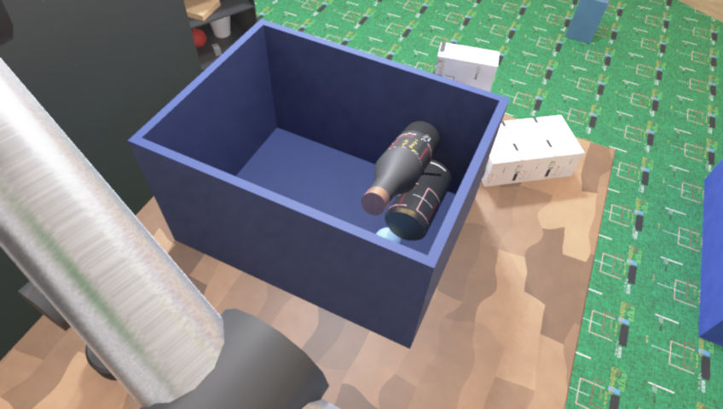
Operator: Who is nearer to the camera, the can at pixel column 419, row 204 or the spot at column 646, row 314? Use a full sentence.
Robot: Between the can at pixel column 419, row 204 and the spot at column 646, row 314, the one closer to the camera is the can at pixel column 419, row 204.
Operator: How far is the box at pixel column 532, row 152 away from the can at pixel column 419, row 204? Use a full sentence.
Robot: Going straight from the box at pixel column 532, row 152 to the can at pixel column 419, row 204 covers 26.2cm.
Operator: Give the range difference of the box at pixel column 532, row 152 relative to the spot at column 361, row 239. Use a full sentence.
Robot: The distance from the camera to the box at pixel column 532, row 152 exceeds that to the spot at column 361, row 239 by 30.7cm.
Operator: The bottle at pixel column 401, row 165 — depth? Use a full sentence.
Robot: The camera depth at the bottle at pixel column 401, row 165 is 63.6cm.
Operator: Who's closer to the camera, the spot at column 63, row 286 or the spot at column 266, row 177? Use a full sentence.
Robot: Out of the spot at column 63, row 286 and the spot at column 266, row 177, closest to the camera is the spot at column 63, row 286.
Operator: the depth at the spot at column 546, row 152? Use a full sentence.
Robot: In this image, the depth of the spot at column 546, row 152 is roughly 84.7cm.
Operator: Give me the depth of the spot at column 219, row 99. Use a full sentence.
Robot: The spot at column 219, row 99 sits 73.6cm from the camera.
